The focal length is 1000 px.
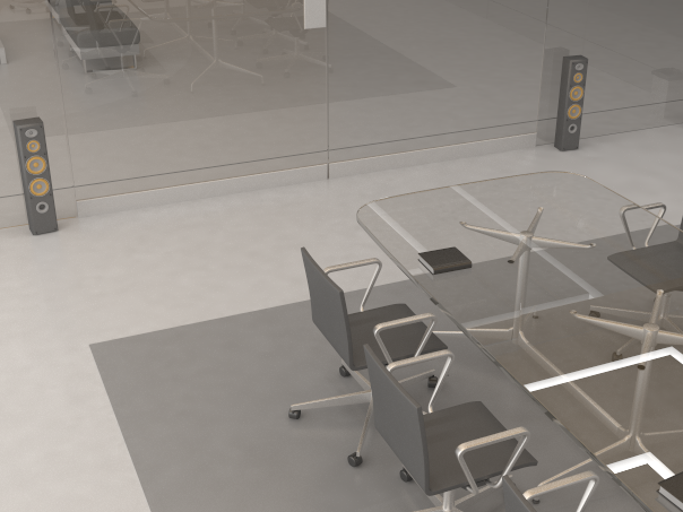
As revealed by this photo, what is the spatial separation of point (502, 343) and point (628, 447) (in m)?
0.70

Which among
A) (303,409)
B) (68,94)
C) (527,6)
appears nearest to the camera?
(303,409)

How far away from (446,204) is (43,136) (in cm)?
256

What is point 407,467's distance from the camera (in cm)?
350

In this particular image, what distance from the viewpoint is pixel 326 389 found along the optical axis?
4720 mm

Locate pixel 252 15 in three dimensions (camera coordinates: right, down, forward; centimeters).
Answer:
(-56, -152, 633)

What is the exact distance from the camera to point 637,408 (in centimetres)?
334

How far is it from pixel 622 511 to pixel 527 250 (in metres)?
1.18

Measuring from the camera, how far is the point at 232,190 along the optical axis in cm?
678

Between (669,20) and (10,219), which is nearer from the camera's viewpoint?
(10,219)

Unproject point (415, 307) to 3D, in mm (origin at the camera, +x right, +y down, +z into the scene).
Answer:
(401, 281, 5404)

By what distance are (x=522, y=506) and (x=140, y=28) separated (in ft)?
13.9

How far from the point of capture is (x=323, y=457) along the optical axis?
4.27 meters

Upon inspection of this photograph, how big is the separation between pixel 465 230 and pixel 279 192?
8.04 feet

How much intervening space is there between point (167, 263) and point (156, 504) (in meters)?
2.11

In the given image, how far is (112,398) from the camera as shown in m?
4.66

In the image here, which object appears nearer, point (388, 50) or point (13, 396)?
point (13, 396)

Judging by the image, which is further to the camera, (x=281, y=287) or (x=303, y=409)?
(x=281, y=287)

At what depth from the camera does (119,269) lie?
5.82m

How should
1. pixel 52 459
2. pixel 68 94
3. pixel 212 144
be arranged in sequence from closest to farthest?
pixel 52 459 → pixel 68 94 → pixel 212 144

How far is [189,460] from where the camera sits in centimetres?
426

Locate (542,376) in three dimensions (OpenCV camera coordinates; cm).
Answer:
(71, 43, 352)

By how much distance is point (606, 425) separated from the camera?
326cm
